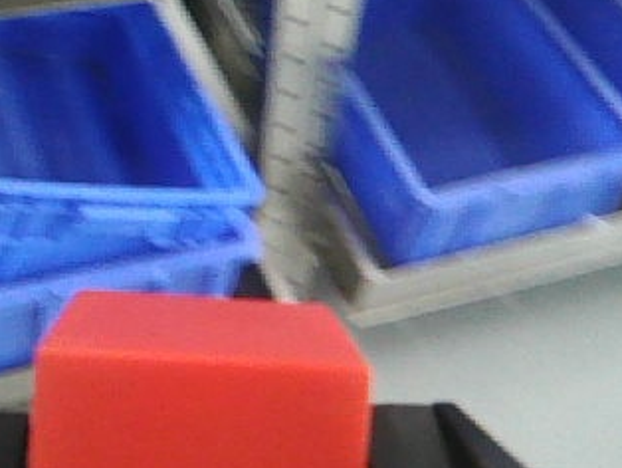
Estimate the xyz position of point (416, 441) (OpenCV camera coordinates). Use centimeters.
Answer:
(1.1, 2.2, 10.7)

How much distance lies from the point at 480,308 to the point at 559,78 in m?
0.369

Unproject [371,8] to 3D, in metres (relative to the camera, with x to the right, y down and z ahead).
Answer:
(0.093, -0.349, 1.537)

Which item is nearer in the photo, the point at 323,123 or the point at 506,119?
the point at 323,123

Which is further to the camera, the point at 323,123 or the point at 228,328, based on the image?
the point at 323,123

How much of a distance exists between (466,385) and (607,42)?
538 millimetres

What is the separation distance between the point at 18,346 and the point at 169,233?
0.665 feet

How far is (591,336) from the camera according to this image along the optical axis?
1521mm

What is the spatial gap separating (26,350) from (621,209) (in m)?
0.832

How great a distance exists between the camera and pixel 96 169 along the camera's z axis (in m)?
1.212

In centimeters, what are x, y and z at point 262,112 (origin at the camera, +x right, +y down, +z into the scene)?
(-5.7, -14.6, 117.4)

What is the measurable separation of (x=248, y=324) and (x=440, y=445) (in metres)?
0.024

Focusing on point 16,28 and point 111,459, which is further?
point 16,28

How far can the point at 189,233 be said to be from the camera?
1.019m

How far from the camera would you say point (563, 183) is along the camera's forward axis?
1.235 m

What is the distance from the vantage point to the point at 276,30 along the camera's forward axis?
1.090 meters

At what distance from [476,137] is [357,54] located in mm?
234

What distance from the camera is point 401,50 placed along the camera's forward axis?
156.8 centimetres

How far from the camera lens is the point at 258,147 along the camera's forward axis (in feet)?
4.041

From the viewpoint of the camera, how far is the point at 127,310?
0.359 ft

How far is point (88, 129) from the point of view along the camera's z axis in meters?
1.247

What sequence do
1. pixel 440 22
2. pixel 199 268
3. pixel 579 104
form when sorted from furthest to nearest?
1. pixel 440 22
2. pixel 579 104
3. pixel 199 268

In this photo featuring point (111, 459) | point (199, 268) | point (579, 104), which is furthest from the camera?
point (579, 104)
